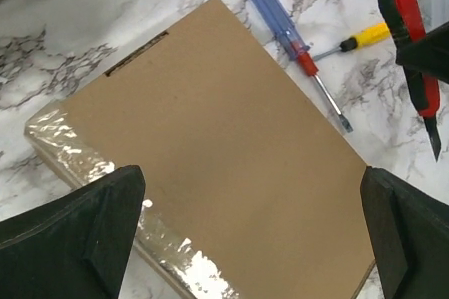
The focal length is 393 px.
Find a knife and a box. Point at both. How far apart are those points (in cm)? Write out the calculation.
Knife: pixel (411, 32), depth ≈ 34.1 cm
Box: pixel (216, 183), depth ≈ 28.8 cm
Difference across the image ≈ 20.5 cm
Depth difference = 34.1 - 28.8 = 5.3 cm
Distance = √(difference across the image² + depth difference²) = √(20.5² + 5.3²) = 21.2 cm
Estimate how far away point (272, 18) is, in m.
0.41
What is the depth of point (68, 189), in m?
0.30
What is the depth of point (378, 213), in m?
0.13
